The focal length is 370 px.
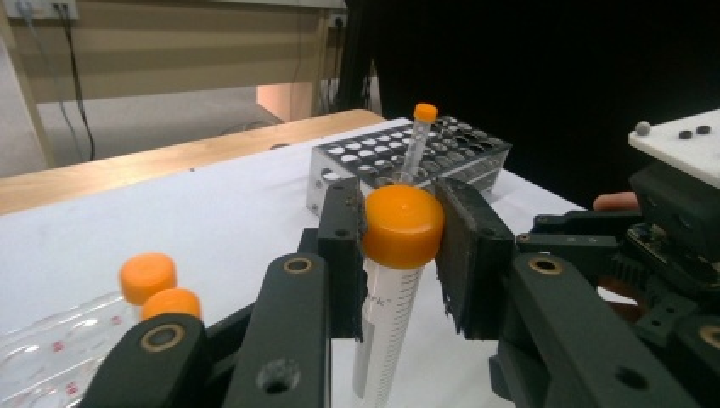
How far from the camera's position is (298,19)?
1626 millimetres

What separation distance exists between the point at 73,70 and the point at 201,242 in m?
1.241

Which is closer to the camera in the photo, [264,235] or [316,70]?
[264,235]

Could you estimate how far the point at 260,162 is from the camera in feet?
1.546

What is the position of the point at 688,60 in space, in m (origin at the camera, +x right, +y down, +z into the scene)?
(0.711, -0.311, 0.793)

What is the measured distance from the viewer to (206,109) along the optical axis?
2.194m

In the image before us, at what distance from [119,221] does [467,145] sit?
0.377 metres

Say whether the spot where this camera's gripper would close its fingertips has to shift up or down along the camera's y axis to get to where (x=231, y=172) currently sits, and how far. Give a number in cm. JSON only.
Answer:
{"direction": "up", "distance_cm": 4.0}

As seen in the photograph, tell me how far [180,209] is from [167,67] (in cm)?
129.2

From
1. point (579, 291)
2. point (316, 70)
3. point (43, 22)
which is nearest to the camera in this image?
point (579, 291)

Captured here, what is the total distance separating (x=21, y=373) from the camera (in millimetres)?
158

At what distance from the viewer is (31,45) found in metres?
1.118

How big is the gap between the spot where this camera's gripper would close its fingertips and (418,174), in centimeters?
25.8

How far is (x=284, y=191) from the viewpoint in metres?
0.427

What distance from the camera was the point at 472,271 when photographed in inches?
3.10

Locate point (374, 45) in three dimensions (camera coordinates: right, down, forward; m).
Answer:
(0.060, -0.652, 1.510)

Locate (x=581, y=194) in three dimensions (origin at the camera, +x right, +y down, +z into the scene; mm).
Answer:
(627, -27, 1036)

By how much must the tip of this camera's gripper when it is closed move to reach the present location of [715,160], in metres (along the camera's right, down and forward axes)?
(0.135, -0.020, 0.038)

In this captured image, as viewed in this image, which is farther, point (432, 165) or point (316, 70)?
point (316, 70)

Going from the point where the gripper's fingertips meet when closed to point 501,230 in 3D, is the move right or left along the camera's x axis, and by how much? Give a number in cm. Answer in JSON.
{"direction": "right", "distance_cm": 2.1}

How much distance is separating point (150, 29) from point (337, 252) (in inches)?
61.87

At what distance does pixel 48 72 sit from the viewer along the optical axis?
1174 millimetres

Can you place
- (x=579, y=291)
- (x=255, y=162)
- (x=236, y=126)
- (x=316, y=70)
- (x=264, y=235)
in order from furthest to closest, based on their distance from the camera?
(x=236, y=126), (x=316, y=70), (x=255, y=162), (x=264, y=235), (x=579, y=291)

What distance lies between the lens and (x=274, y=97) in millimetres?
2250

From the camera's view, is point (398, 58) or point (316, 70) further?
point (316, 70)

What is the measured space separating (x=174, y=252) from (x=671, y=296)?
34.1 centimetres

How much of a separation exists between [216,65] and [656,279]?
1.655 m
